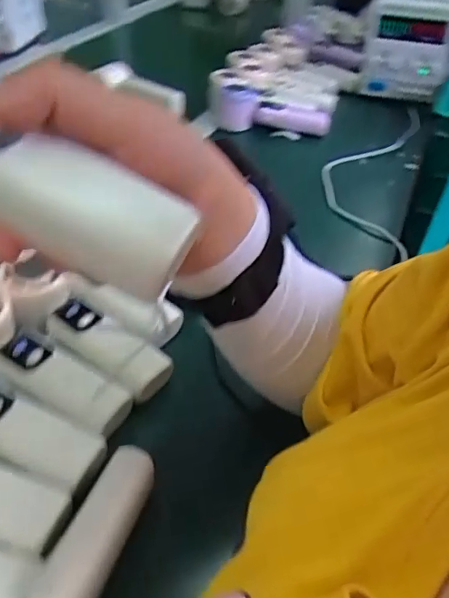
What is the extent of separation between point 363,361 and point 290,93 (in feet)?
2.15

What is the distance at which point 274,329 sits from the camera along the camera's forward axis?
30.4 cm

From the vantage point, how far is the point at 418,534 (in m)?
0.20

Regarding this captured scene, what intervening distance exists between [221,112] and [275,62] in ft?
0.68

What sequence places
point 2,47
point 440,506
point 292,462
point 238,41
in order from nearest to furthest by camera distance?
point 440,506 < point 292,462 < point 2,47 < point 238,41

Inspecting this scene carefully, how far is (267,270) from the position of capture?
0.932ft

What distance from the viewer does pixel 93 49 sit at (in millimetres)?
1213

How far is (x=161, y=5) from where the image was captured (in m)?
1.36

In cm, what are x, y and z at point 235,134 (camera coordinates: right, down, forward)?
(1.5, -24.0, 79.6)

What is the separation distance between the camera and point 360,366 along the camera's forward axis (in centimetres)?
31.0

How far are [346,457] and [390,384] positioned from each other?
0.05m

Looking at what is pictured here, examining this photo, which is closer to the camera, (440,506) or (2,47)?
(440,506)

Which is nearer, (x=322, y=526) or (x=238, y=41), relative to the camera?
(x=322, y=526)

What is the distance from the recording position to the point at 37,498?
331 mm

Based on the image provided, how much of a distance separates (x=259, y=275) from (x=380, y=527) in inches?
5.07

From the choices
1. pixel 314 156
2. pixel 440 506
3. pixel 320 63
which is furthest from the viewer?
pixel 320 63

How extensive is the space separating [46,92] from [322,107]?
27.96 inches

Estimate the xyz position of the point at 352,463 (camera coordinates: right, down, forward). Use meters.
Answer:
(0.058, 0.075, 0.252)

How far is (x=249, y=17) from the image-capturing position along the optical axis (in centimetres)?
147.6

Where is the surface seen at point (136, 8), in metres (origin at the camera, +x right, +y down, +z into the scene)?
(-0.210, -0.698, 1.306)

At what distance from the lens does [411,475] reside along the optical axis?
0.725 feet

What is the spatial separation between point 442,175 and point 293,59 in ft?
1.12

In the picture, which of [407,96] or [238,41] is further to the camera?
[238,41]
